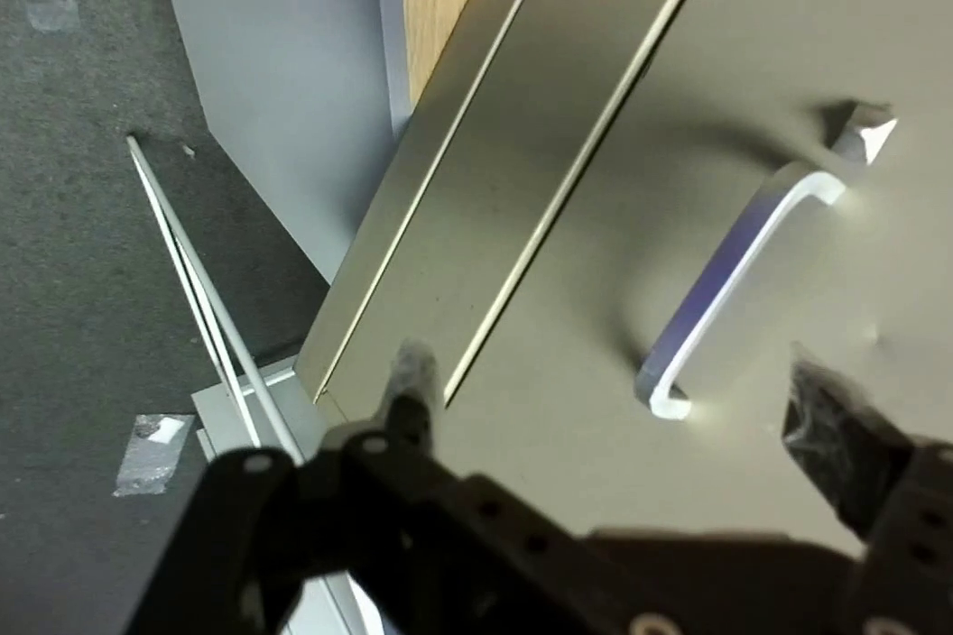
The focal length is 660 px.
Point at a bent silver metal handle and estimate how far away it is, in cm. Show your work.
Pixel: (798, 183)
Endpoints: (649, 407), (816, 167)
Span in pixels = sqrt((816 - 649)^2 + (407 - 167)^2) = 292 px
Real span ≈ 9.1 cm
Depth = focal length * real span / span in pixels = 660 * 9.1 / 292 = 20.6 cm
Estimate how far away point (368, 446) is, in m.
0.114
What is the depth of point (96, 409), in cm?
134.4
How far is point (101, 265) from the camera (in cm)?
119.2
